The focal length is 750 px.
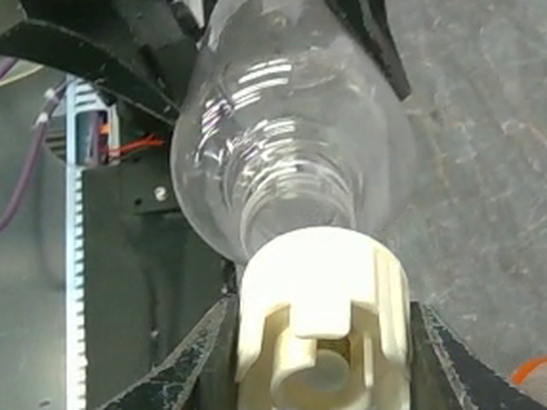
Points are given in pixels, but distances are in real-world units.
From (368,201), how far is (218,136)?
0.140 feet

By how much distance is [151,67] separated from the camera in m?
0.267

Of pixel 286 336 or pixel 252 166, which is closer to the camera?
pixel 286 336

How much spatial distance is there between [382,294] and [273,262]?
0.065 ft

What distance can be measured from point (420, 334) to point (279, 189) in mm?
66

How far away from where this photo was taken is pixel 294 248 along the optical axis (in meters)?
0.130

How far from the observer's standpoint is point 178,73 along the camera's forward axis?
279 millimetres

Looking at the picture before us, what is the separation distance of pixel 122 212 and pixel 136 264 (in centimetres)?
4.8

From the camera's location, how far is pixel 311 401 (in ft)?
0.416

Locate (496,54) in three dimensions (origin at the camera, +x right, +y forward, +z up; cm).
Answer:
(20.3, 66.4, 13.7)

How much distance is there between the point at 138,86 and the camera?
0.858 ft

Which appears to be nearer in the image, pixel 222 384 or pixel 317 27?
pixel 222 384

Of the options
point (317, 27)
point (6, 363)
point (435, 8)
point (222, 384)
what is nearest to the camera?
point (222, 384)

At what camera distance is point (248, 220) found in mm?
183

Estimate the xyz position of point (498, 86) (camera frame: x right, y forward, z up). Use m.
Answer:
(0.200, 0.650, 0.105)

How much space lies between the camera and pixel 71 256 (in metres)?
0.622

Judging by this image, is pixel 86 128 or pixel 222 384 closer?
pixel 222 384

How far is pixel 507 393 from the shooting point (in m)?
0.095

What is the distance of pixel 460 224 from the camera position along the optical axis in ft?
1.972

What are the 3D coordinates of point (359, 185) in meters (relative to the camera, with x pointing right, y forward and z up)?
(0.022, 0.189, 0.005)

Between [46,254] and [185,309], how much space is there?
0.127 meters

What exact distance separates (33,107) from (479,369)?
25.05 inches

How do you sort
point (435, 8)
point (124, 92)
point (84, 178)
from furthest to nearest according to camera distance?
1. point (435, 8)
2. point (84, 178)
3. point (124, 92)
